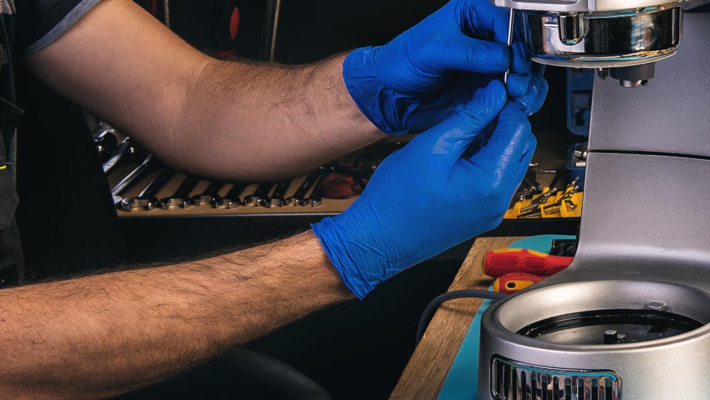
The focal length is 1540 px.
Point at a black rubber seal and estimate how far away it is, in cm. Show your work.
Location: (609, 319)
Edge pixels: (517, 331), (704, 323)
Size in the image = √((704 − 517)² + (331 − 323)²) = 187 px
True size ≈ 13.4 cm
Distance from the camera = focal length × true size / size in the image = 1540 × 13.4 / 187 = 110.4 cm
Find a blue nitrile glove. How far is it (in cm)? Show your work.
Location: (432, 192)
Edge pixels: (338, 269), (525, 117)
Size in the image = √((525 − 338)² + (269 − 117)²) = 241 px
True size ≈ 17.5 cm
Distance from the camera = focal length × true size / size in the image = 1540 × 17.5 / 241 = 111.8 cm
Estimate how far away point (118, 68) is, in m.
1.376
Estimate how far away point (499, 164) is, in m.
1.100
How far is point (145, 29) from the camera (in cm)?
139.8
